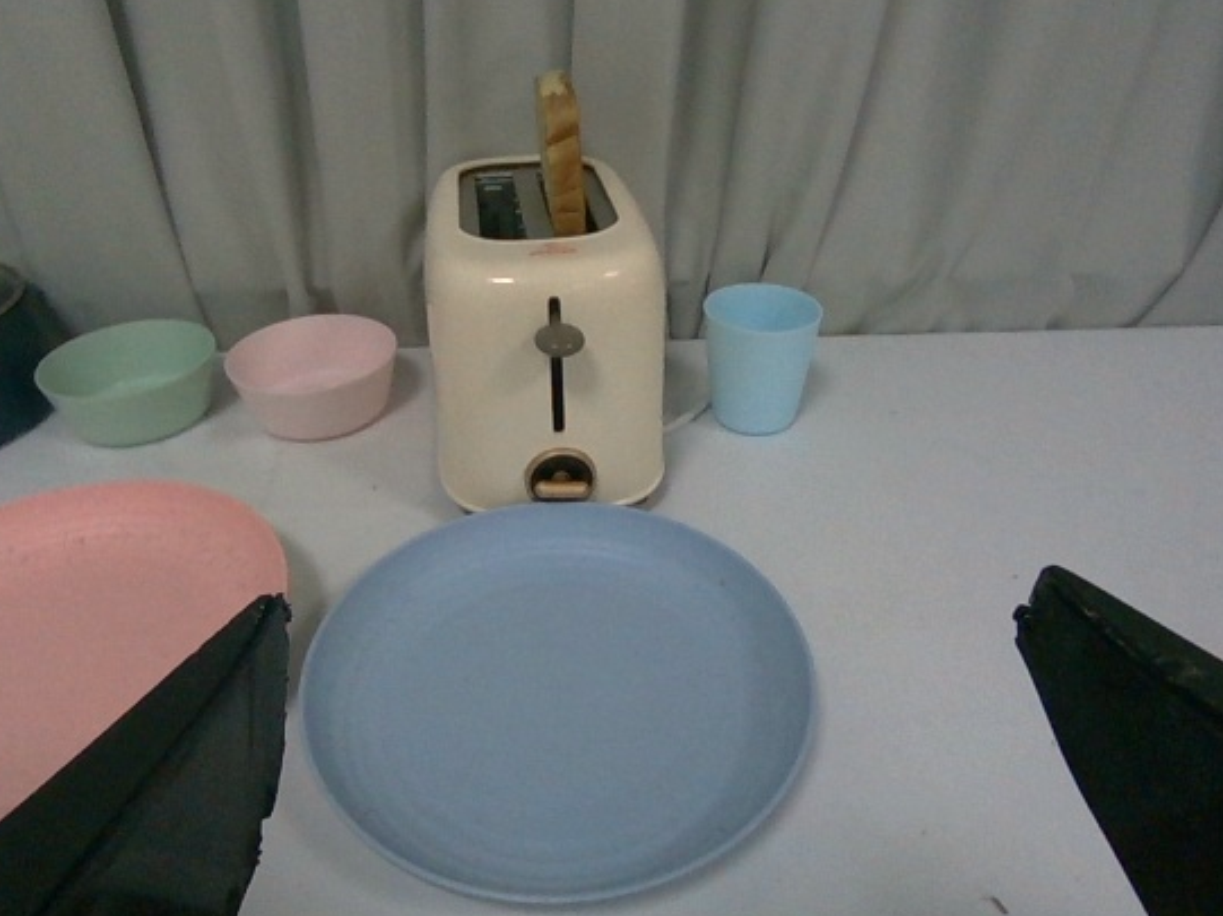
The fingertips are 263 millimeters off the work surface.
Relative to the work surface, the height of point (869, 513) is 0 millimeters.
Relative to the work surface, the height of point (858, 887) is 0 millimeters.
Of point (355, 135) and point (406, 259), point (355, 135) is higher.
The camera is 333 millimeters above the work surface.
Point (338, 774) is 15 millimeters above the work surface.
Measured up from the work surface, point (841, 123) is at 179 millimeters.
